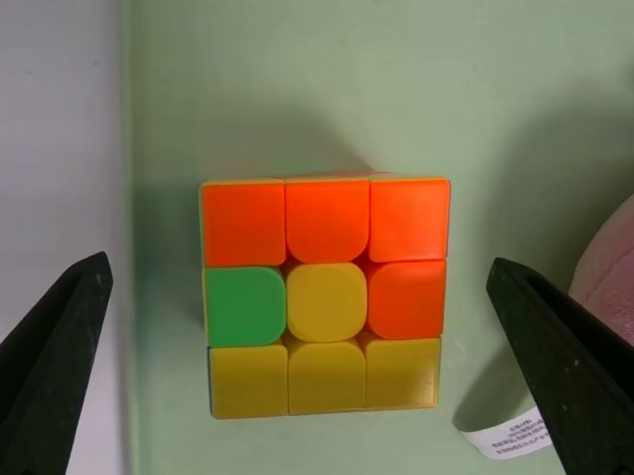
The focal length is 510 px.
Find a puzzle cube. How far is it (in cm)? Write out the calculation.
Location: (326, 303)
Opposite edges: (204, 300), (444, 290)
Apparent span = √((444 - 204)² + (300 - 290)²) = 240 px
True span ≈ 5.6 cm
Depth = focal length · true span / apparent span = 510 · 5.6 / 240 = 11.9 cm
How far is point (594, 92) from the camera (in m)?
0.165
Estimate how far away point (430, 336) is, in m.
0.120
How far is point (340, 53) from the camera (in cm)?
15.8
